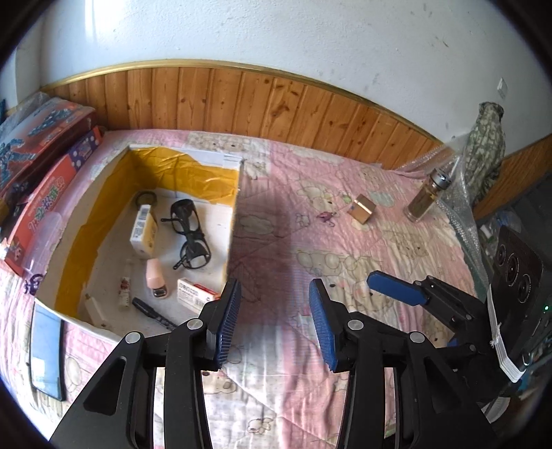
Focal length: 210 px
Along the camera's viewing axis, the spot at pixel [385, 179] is 27.1 in out.
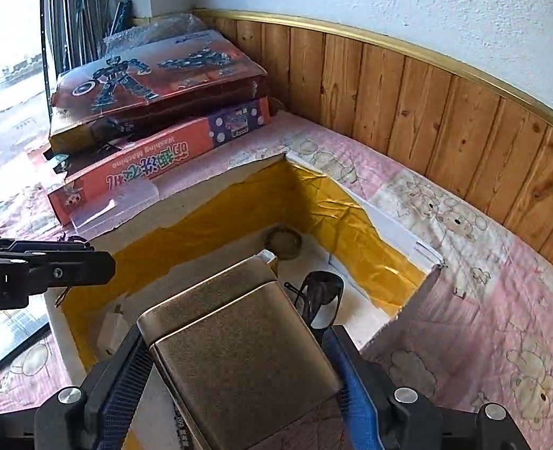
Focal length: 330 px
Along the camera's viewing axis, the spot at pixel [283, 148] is 24.2 in out.
